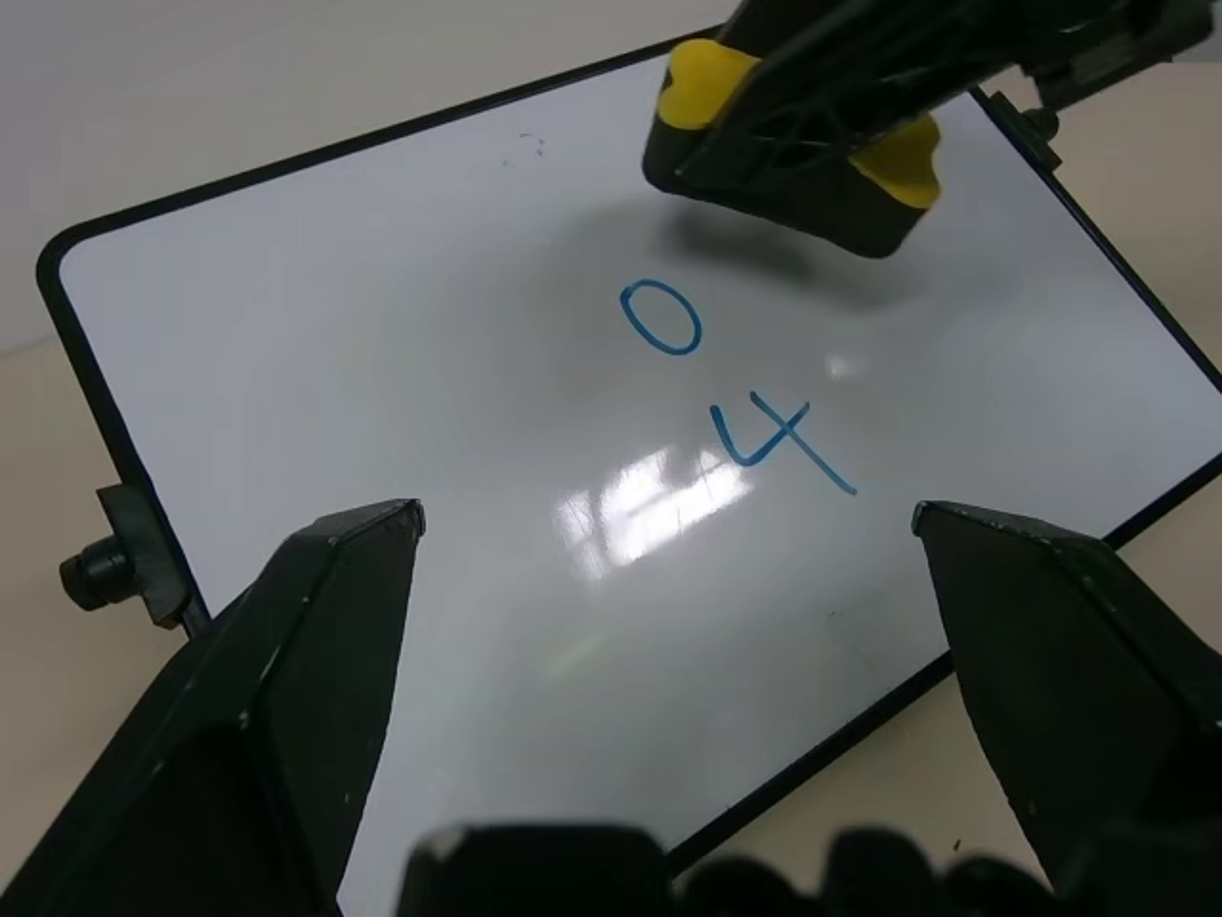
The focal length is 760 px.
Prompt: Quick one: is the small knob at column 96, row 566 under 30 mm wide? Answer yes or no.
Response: Yes.

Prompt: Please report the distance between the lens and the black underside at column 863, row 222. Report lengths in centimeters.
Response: 17.4 cm.

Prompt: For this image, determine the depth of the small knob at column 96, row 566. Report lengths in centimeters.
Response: 15.8 cm.

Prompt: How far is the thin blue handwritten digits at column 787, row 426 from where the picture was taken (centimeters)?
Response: 20.1 cm.

